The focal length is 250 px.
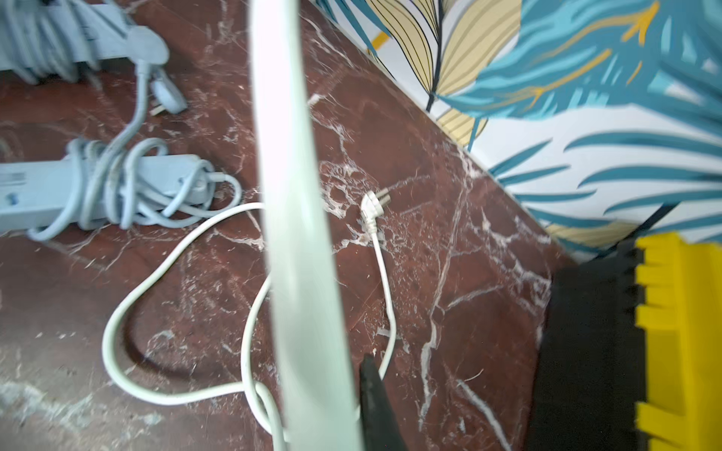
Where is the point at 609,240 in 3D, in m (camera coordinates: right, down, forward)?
(0.465, 0.032, 0.460)

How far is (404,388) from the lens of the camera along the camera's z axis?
0.300m

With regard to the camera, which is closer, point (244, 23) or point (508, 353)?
point (508, 353)

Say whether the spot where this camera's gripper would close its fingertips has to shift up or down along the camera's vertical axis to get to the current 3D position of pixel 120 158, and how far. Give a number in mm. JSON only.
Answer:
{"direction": "up", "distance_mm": 101}

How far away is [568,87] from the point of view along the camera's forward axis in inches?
14.48

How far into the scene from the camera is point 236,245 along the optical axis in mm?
290

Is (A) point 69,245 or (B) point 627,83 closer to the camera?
(A) point 69,245

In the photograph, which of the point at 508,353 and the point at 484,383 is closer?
the point at 484,383

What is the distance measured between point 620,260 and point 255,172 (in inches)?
19.66

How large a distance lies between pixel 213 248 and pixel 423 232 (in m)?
0.280

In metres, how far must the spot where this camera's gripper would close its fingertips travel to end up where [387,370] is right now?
0.237

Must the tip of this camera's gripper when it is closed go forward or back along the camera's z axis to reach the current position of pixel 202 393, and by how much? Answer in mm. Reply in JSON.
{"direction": "forward", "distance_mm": 142}

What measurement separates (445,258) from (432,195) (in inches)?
3.83

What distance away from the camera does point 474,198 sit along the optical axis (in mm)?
445

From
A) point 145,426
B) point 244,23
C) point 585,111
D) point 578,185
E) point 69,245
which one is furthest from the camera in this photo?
point 578,185

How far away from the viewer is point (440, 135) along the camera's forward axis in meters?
0.470

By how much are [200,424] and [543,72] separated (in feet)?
1.908

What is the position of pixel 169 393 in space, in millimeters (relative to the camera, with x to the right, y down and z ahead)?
(-168, 145, 229)

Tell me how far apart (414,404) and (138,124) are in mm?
403

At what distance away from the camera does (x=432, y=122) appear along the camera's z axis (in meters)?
0.474

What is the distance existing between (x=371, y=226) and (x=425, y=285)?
0.108 metres

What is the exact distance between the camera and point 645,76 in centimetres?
31.9

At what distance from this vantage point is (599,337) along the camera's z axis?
1.028ft

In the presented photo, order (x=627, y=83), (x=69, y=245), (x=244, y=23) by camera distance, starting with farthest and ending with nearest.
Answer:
1. (x=244, y=23)
2. (x=627, y=83)
3. (x=69, y=245)

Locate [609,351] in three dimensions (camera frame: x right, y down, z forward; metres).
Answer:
(0.297, 0.141, 0.294)

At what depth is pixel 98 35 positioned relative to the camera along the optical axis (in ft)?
0.881

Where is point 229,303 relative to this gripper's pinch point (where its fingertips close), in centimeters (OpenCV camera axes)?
(-13.4, 3.0, 17.3)
